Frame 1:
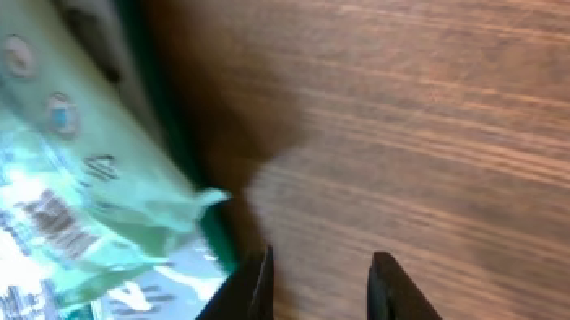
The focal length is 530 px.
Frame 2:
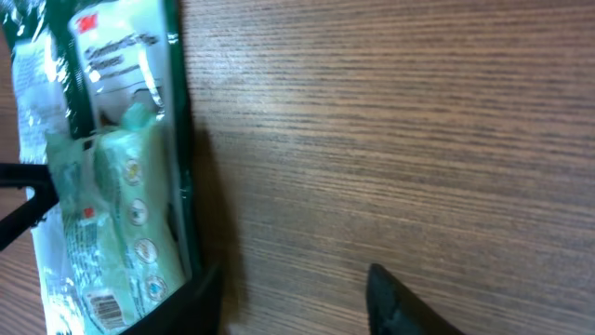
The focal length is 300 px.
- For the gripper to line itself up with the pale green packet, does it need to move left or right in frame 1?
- left
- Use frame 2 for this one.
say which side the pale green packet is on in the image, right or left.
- left
